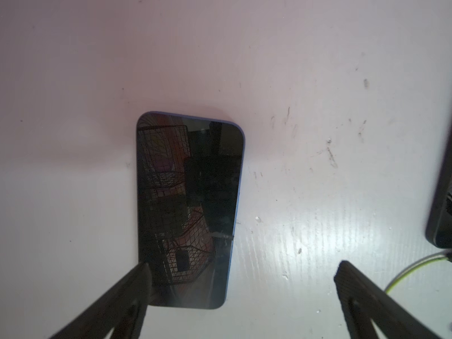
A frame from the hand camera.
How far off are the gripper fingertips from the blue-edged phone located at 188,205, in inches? ~2.4 inches
